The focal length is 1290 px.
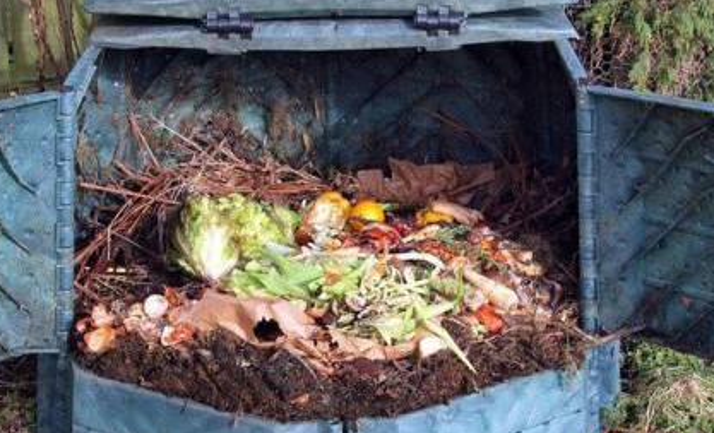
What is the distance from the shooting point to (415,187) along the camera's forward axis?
5.23 m

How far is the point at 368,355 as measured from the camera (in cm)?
403

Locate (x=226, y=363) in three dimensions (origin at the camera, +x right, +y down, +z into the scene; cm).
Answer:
(-40, 45, 396)

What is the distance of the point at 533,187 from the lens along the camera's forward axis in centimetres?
504

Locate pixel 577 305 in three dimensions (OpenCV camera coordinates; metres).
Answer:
(0.76, 0.31, 4.45)

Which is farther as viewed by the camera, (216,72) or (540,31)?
(216,72)

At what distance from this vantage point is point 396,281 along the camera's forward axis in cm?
440

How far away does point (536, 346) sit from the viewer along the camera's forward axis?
4.17m

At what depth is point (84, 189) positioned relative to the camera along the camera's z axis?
472 centimetres

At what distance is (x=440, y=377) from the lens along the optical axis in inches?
156

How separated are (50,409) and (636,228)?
207cm

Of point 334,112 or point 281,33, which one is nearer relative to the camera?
point 281,33

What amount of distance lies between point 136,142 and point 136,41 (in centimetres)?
86

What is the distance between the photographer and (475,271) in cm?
454

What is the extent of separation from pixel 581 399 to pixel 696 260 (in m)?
0.62

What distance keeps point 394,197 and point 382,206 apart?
0.32ft

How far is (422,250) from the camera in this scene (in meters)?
4.64

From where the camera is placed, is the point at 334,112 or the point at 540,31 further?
the point at 334,112

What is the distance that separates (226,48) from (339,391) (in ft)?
3.83

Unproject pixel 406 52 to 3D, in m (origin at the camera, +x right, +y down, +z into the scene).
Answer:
(0.20, -0.68, 5.32)

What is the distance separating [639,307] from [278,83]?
1866 mm
